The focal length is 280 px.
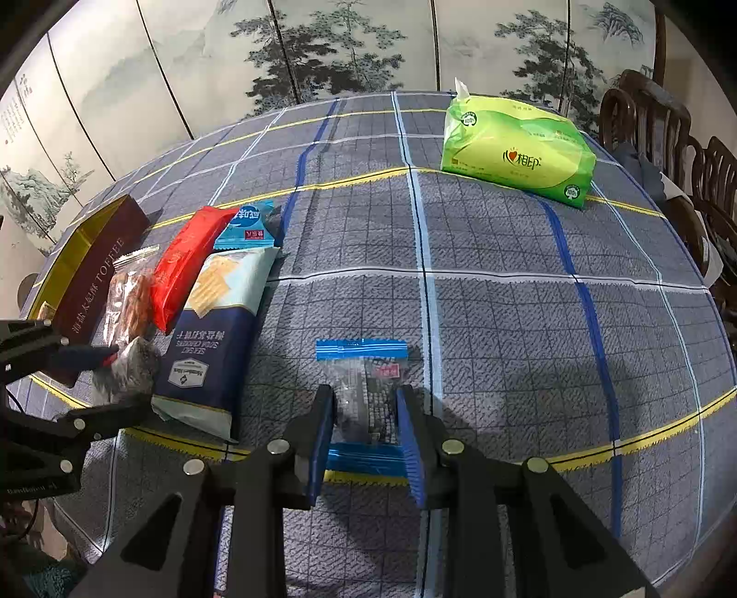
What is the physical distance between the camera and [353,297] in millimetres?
158

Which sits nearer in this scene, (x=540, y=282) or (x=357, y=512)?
(x=357, y=512)

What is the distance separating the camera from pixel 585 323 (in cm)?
13.0

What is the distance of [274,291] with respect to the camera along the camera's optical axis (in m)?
0.171

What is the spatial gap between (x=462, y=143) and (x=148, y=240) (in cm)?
33.4

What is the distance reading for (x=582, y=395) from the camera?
0.111 meters

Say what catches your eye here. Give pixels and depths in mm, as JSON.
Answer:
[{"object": "green tissue pack", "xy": [515, 152], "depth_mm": 169}, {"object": "checked tablecloth", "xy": [506, 322], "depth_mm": 139}]

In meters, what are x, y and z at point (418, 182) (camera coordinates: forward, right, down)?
(0.207, 0.045, -0.110)

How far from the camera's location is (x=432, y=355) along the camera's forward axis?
0.136 meters

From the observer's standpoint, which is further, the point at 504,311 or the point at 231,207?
the point at 231,207

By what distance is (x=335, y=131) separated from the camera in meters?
0.302

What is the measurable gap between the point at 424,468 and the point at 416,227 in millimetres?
155

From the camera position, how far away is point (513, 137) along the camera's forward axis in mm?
166

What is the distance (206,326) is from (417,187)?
0.182m

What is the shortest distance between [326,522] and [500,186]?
0.257 metres

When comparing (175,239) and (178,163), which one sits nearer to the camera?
(175,239)

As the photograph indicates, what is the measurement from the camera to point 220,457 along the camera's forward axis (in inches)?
4.77

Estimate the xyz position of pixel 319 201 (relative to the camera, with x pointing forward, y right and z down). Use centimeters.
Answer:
(21.6, -3.6, -9.6)
